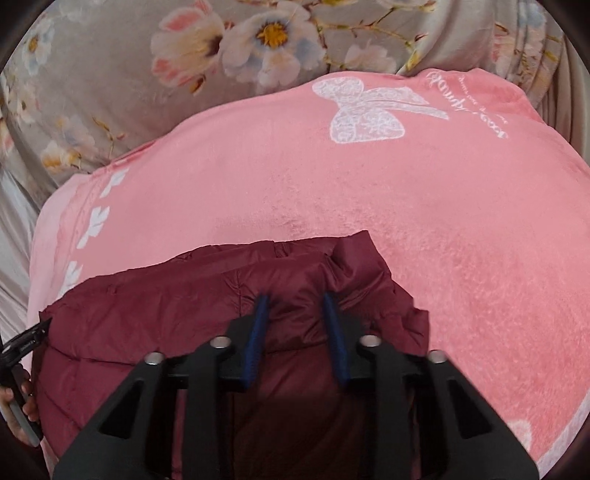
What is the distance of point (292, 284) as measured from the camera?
0.14m

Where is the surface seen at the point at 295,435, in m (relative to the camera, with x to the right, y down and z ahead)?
(0.001, 0.109, 0.092)

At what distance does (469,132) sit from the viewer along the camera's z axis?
0.23 m

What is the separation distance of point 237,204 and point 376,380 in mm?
230

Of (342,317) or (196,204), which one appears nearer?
(342,317)

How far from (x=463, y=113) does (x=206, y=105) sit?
1.780 ft

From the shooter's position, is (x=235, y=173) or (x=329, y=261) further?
(x=235, y=173)

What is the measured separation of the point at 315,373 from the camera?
111 mm

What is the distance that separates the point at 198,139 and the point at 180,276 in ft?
1.04

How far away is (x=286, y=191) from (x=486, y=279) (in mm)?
210

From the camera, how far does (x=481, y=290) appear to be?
0.12 metres

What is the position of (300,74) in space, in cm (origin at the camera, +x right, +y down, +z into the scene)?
(1.3, -37.4, 41.5)

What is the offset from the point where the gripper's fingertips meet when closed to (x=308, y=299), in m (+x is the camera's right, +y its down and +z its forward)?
(0.007, -0.001, 0.004)

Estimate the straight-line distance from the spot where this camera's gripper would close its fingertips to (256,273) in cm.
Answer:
3.9

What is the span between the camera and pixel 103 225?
0.35 metres

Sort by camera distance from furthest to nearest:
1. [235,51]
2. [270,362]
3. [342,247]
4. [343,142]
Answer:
[235,51], [343,142], [342,247], [270,362]

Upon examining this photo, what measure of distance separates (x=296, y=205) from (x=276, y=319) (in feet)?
0.41

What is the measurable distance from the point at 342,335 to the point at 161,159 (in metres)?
0.47

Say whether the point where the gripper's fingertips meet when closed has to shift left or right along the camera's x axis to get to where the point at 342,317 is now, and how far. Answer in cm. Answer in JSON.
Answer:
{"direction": "right", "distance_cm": 2.0}

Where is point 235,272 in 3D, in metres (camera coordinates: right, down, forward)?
(-0.043, 0.023, 0.159)

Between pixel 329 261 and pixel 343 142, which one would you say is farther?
pixel 343 142

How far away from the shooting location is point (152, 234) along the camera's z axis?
0.28 metres

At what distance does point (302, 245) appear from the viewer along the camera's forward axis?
6.58 inches

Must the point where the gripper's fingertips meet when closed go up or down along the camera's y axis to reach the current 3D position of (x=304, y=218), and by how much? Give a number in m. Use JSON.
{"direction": "up", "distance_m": 0.057}

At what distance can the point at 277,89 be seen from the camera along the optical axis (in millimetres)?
443

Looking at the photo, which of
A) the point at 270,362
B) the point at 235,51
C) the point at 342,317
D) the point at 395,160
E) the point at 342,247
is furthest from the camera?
the point at 235,51

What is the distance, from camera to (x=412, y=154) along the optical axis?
0.750 ft
